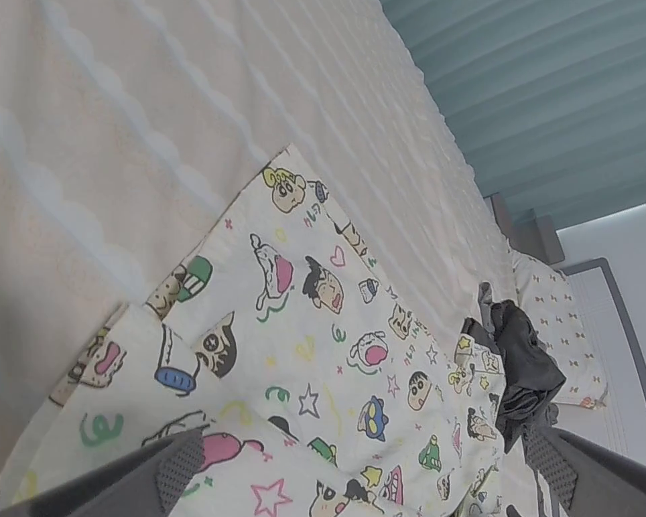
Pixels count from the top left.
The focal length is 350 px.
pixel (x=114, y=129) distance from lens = 18 cm
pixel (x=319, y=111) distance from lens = 39 cm
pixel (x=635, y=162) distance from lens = 129 cm
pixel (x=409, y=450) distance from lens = 31 cm
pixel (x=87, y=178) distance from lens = 16 cm
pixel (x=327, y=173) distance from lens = 36 cm
